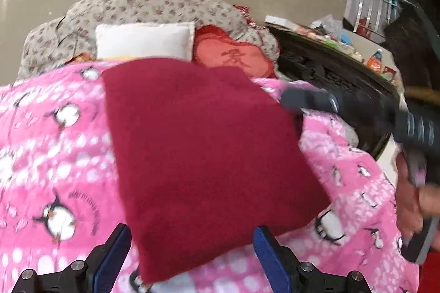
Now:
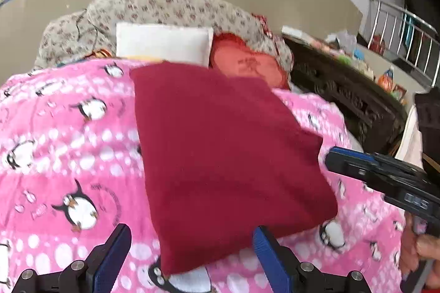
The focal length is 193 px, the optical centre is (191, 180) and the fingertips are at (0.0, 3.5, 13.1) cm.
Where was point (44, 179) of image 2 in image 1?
[24, 192]
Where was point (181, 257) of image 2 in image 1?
[163, 264]
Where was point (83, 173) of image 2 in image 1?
[60, 182]
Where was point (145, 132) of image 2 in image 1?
[117, 134]
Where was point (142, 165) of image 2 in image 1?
[116, 168]
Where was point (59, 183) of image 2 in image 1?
[38, 194]
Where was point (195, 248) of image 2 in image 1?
[180, 253]
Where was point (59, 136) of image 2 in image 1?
[36, 146]
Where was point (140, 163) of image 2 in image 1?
[115, 167]
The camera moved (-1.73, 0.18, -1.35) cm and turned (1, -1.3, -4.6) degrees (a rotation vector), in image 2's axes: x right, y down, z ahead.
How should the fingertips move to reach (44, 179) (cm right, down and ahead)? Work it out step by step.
Same point in image 1: (24, 192)
Lens distortion: too large to triangulate
Depth by eye ≈ 17.2 cm
Right of the camera ≈ -16.7 cm
Down from the camera ≈ -0.1 cm
From the fingertips = (right, down, depth) − fingertips = (-16.7, -0.1, 17.2) − (0.0, 3.5, 13.1) = (-16.7, -3.6, 4.1) cm
Would closing now pinch that exact spot? no
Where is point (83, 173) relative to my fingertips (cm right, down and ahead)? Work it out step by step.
Same point in image 1: (60, 182)
Lens distortion: too large to triangulate
Depth by eye ≈ 19.0 cm
Right of the camera ≈ -12.1 cm
Down from the camera ≈ -0.8 cm
From the fingertips = (right, down, depth) − fingertips = (-12.1, -0.8, 19.0) − (0.0, 3.5, 13.1) = (-12.1, -4.3, 5.9) cm
Would closing now pinch that exact spot? no
